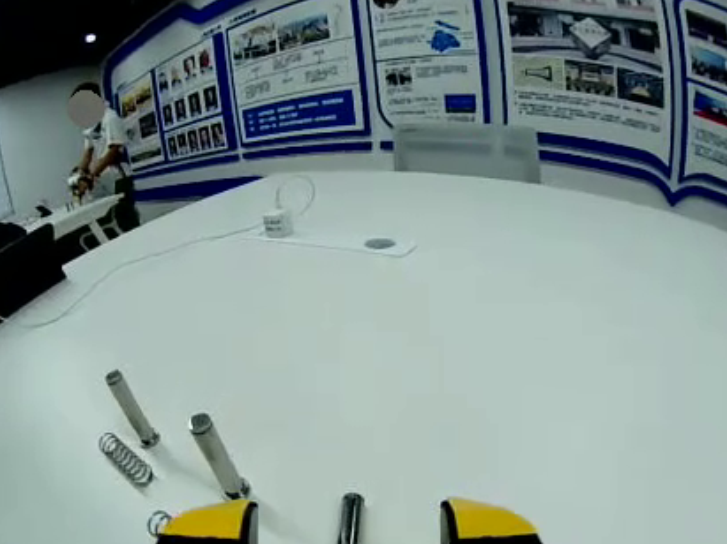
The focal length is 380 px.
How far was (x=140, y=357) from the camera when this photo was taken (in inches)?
11.65

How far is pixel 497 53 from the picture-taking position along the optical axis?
169.6 cm

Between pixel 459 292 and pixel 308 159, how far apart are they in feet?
8.05

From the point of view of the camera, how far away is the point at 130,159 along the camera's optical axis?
3.79 metres

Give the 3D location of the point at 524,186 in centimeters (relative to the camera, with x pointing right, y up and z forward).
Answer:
(39.9, 22.5, 85.8)

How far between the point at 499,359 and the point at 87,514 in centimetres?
30.4

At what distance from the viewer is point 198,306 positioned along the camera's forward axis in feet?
1.24

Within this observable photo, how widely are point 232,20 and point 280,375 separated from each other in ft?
10.26

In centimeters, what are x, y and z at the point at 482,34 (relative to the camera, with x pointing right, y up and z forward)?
(64.7, 134.0, 168.1)

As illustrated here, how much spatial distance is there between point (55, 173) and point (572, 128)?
16.424 feet

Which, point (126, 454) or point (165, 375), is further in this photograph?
point (165, 375)

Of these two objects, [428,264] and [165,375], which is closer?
[165,375]

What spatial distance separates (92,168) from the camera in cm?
202.2

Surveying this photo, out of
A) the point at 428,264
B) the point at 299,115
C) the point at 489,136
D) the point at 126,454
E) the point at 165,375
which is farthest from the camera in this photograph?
the point at 299,115

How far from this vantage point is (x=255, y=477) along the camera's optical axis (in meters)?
0.18

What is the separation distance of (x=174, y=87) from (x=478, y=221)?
3524 mm

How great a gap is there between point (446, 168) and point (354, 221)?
1.798ft

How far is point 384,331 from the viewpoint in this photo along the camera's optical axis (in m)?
0.31

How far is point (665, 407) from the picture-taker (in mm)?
187

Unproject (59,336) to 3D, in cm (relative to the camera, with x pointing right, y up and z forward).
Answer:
(-38.3, -6.4, 34.9)

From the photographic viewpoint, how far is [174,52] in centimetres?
275.3

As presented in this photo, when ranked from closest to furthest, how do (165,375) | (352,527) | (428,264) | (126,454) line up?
(352,527)
(126,454)
(165,375)
(428,264)

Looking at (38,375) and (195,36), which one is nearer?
(38,375)
